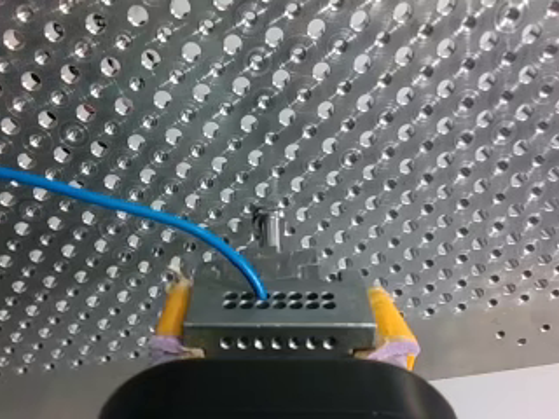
What is the direct line distance between the point at (x=304, y=138) and the perforated table at (x=442, y=131) (centimeters)?
Answer: approximately 7.2 cm
Under 60 cm from the camera, the point at (x=144, y=46)? Write 1 for yes and 0 for no.
Answer: 1
From where this photo was taken, how far away is the perforated table at (x=442, y=131) (centimeters)?
Answer: approximately 27.7 cm
Is it more than 10 cm from the camera to the point at (x=329, y=177)? Write 1 for yes and 0 for no.
Answer: 1
